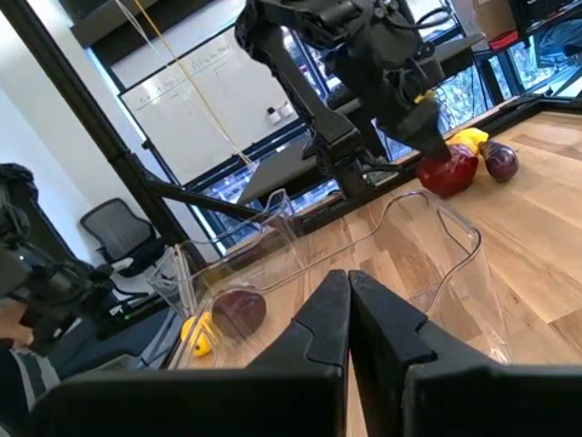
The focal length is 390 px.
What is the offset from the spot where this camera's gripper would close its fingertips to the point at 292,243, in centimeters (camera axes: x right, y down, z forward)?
(-1.2, 3.0, 67.0)

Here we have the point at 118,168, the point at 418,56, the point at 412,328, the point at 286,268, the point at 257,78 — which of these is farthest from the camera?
the point at 257,78

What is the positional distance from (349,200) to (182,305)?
0.372 metres

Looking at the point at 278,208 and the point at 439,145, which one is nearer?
the point at 439,145

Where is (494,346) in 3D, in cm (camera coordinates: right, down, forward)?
(15.7, 9.9, 29.2)

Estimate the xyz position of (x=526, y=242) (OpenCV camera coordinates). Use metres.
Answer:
(0.244, 0.024, 0.390)

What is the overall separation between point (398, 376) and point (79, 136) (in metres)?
3.870

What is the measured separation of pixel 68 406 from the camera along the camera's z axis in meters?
0.037

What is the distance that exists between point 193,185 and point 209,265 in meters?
2.781

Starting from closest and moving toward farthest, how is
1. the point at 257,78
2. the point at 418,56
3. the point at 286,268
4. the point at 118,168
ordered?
the point at 418,56 < the point at 286,268 < the point at 118,168 < the point at 257,78

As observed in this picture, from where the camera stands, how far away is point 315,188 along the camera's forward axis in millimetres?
1066

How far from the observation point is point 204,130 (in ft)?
10.951

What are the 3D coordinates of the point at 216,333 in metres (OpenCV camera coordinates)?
(-0.102, 0.158, 0.548)

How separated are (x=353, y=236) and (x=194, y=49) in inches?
118.13

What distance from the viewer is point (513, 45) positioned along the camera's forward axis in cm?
210.8

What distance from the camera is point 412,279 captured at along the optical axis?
438 millimetres

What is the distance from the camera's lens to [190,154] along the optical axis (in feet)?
11.135

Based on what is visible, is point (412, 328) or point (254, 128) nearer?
point (412, 328)

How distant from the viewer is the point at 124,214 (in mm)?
3619

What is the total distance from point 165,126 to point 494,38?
2493 millimetres

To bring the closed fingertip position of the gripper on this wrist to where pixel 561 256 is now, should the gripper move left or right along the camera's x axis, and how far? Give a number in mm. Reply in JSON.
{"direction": "right", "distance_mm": 233}

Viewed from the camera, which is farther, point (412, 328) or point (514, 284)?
point (514, 284)

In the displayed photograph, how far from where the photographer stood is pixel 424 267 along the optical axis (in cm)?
44.3

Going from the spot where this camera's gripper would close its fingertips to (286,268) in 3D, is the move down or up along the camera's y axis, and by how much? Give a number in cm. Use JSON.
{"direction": "down", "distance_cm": 6.8}

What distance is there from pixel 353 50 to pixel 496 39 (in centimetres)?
214.5

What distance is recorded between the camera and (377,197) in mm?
750

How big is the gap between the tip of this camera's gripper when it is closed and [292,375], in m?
0.074
